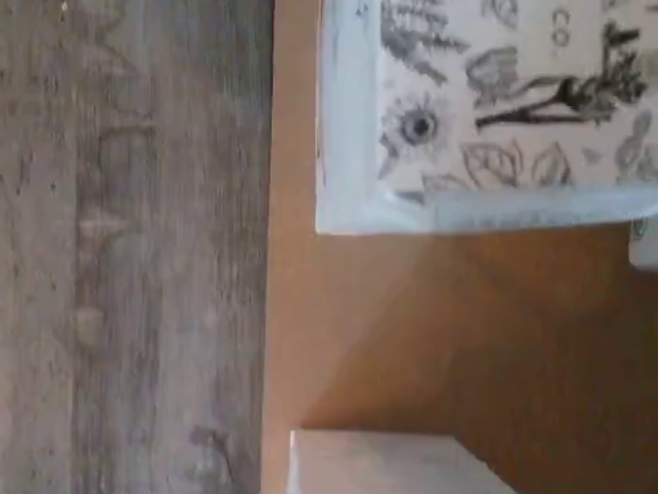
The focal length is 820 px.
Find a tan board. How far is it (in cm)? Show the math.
Position in the image: (442, 321)
Opposite edges: (269, 238), (626, 238)
Size in the image = 626 − 269 = 357 px
Physical size ≈ 14.3 cm
Depth = focal length × physical size ÷ size in the image = 820 × 14.3 ÷ 357 = 32.8 cm
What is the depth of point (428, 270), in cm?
33.0
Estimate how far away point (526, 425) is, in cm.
33.0
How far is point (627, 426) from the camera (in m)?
0.330
